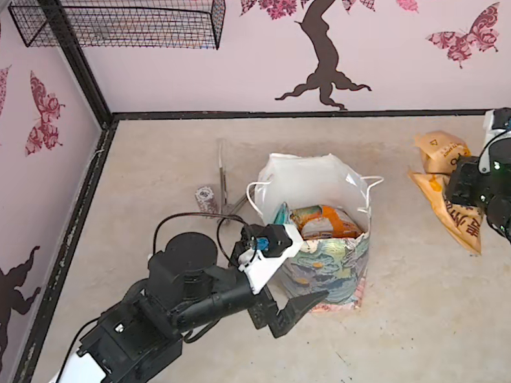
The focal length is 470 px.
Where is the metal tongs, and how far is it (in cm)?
(222, 175), 109.4 cm
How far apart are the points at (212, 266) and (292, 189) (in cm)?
40.7
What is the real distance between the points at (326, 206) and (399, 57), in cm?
44.5
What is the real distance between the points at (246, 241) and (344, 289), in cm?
27.6
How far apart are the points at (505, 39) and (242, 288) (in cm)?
90.8
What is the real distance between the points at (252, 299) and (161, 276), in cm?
14.0
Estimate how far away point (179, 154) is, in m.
1.17
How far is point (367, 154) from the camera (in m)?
1.16
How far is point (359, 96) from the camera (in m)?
1.24
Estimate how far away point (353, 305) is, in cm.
90.7
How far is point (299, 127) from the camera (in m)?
1.22
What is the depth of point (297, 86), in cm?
122.8
